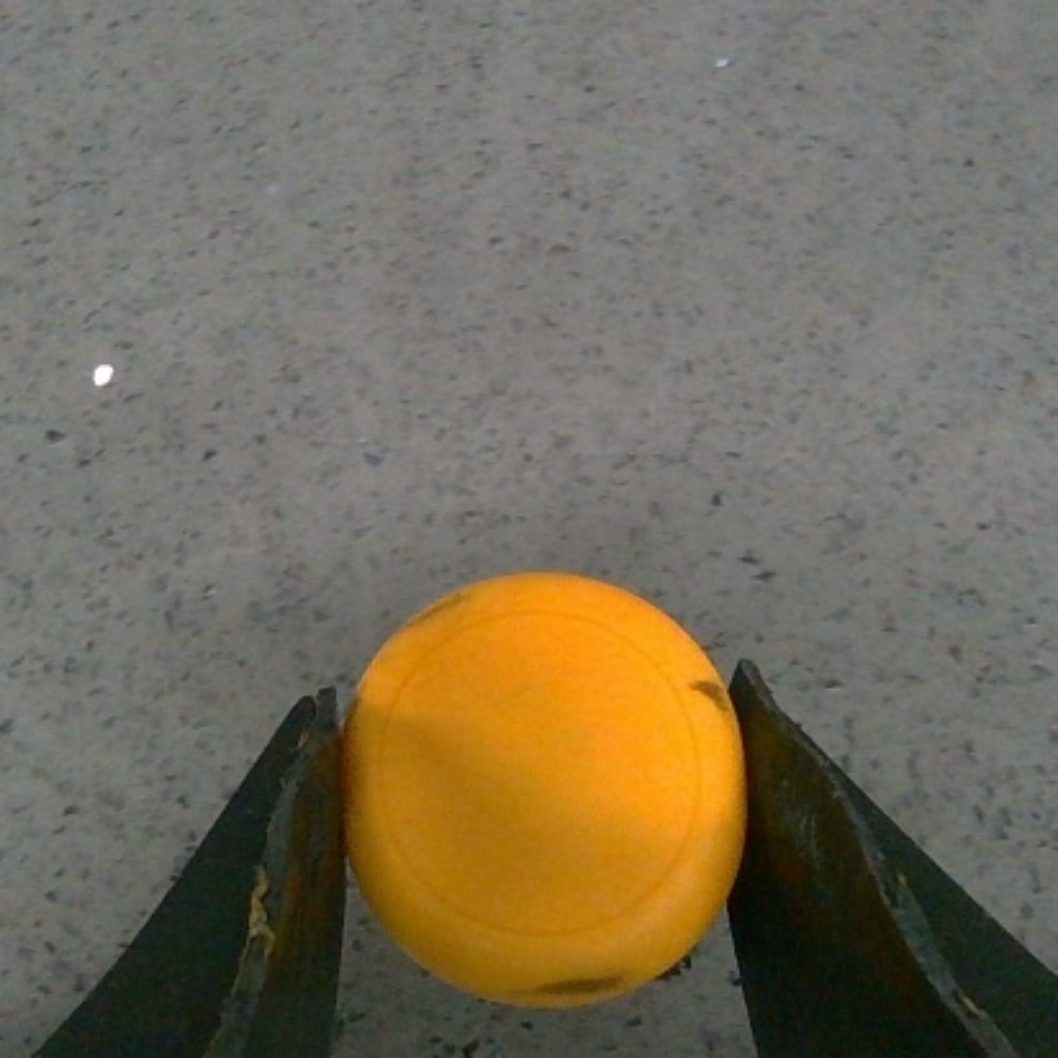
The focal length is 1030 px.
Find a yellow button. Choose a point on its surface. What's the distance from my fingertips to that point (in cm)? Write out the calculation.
Where the fingertips would meet: at (510, 716), depth ≈ 10.2 cm
Yellow button: at (543, 753), depth ≈ 8.7 cm
Ahead = object depth − fingertip depth = 8.7 − 10.2 = -1.5 cm
Right of the fingertips ≈ 0.2 cm
Down from the fingertips ≈ 0.0 cm
Straight-line distance = √(ahead² + right² + down²) = √((-1.5)² + 0.2² + 0.0²) = 1.5 cm
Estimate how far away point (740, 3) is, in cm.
29.0
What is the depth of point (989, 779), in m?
0.182
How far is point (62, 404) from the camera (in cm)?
20.8
